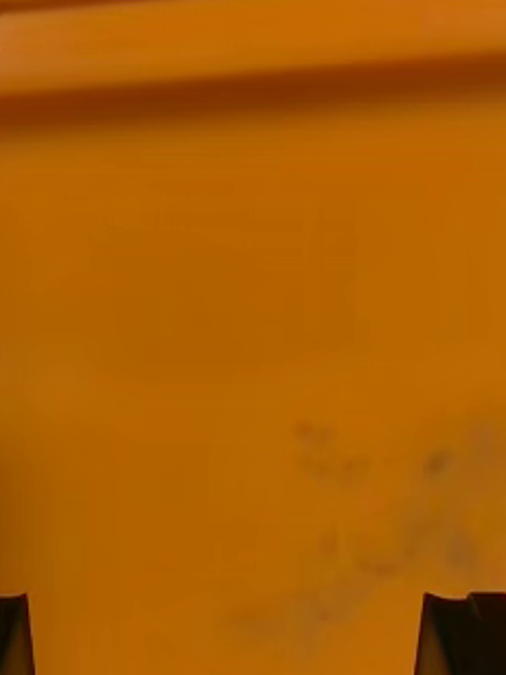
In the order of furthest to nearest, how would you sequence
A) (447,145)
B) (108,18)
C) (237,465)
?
(237,465), (447,145), (108,18)

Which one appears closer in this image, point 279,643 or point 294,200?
point 294,200

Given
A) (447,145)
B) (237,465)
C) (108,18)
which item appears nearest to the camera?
(108,18)

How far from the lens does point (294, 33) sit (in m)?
0.155

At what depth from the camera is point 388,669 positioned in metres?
0.274

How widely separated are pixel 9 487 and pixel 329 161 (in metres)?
0.132

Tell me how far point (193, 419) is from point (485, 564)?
9.3cm

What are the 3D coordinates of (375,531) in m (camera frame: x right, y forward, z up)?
(0.035, 0.259, -0.054)

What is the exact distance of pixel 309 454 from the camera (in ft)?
0.828

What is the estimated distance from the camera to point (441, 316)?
23.8 centimetres

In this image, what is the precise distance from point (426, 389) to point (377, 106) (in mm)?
79

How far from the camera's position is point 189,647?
0.274 m

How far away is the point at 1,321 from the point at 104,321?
0.029m

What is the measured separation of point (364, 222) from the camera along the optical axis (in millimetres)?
230

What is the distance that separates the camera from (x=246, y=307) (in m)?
0.239

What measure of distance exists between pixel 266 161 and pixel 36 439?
0.104 meters

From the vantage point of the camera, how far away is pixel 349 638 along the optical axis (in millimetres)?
271

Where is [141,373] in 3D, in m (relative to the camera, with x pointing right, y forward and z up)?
(-0.031, 0.246, -0.010)

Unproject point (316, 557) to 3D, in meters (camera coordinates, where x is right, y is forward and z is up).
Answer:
(0.018, 0.263, -0.062)

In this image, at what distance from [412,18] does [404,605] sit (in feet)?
0.581

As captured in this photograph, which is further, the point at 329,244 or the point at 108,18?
the point at 329,244

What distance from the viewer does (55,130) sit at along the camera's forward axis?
225mm
